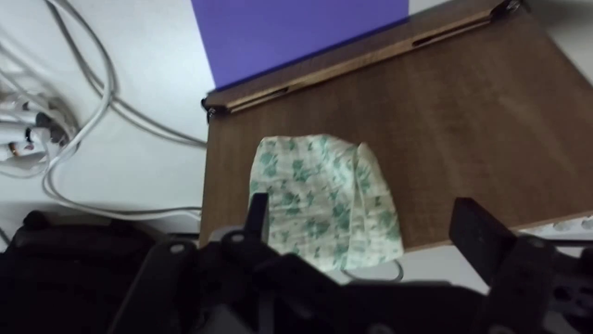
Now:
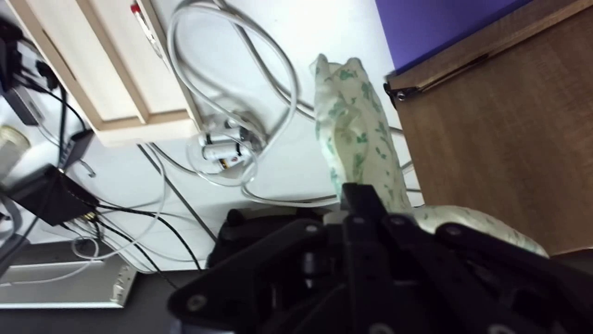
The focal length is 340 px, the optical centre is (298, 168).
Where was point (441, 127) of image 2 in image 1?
[238, 147]
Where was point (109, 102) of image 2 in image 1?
out of view
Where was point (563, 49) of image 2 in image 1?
[341, 97]
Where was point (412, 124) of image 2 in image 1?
[216, 140]
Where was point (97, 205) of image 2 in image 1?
out of view
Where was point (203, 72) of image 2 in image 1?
[1, 39]
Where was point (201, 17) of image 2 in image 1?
out of view
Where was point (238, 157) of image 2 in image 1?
[31, 144]
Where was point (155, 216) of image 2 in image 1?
out of view
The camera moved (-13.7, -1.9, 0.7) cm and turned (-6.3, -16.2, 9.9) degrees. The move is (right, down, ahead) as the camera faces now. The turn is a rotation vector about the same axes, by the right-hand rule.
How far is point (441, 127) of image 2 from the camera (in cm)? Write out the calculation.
Same point in image 1: (238, 147)
Lens distortion: small
With the camera's turn undone = (238, 147) rotated by (6.3, 16.2, -9.9) degrees = (328, 112)
Disparity in x = 328 − 441 = -113 px
Pixels from centre = 328 − 298 = 30 px
Depth = (focal length × move right − pixels from centre × move ahead) ÷ disparity = (340 × (-13.7) − 30 × 0.7) ÷ (-113) = (-4658 − 21) ÷ (-113) = -4679 ÷ (-113) = 41.4 cm
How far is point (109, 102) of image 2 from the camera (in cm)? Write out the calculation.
Same point in image 1: out of view, so can't triangulate
Estimated depth ≈ 57.9 cm
